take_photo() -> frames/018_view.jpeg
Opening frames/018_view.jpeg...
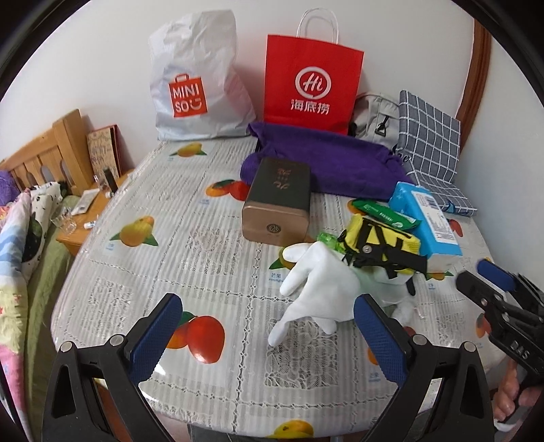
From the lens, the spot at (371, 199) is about 36.3 centimetres away.
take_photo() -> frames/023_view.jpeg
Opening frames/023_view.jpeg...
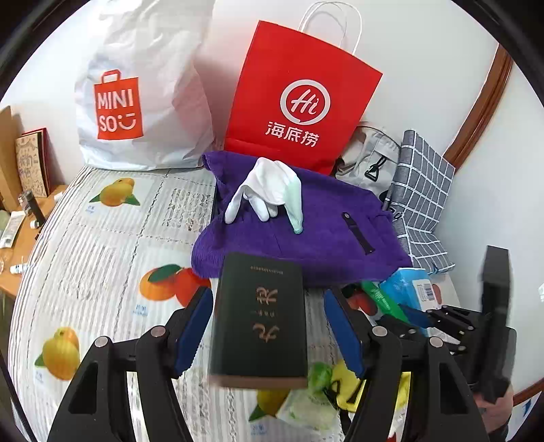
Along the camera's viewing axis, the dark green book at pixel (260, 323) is 15.6 centimetres out.
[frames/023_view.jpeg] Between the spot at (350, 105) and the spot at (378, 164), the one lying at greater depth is the spot at (378, 164).
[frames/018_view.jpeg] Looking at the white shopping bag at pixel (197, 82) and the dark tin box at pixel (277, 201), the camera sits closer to the dark tin box.
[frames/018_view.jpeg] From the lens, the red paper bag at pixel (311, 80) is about 38.3 centimetres away.
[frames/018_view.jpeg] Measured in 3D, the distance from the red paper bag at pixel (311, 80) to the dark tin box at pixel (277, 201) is 36.3 centimetres.
